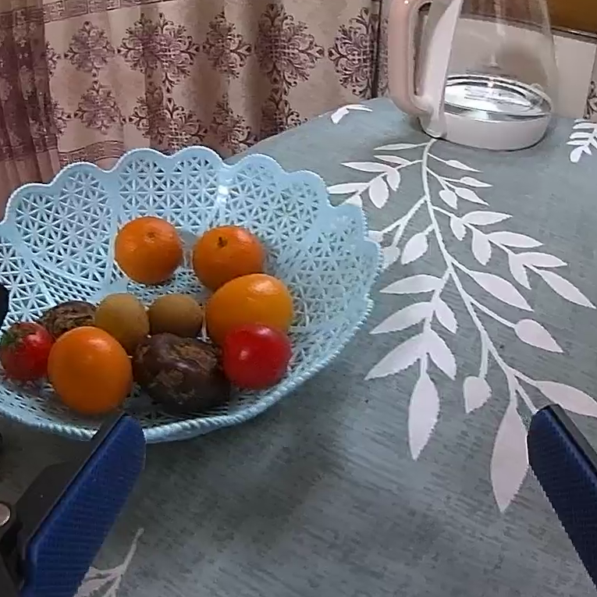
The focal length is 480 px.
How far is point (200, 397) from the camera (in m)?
0.186
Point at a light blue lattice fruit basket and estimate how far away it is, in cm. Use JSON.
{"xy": [51, 241], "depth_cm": 25.0}
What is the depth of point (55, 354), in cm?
16.6
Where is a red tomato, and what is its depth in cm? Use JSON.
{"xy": [255, 350], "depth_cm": 18.9}
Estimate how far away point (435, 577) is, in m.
0.142
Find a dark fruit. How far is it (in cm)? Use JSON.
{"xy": [177, 371], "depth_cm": 18.2}
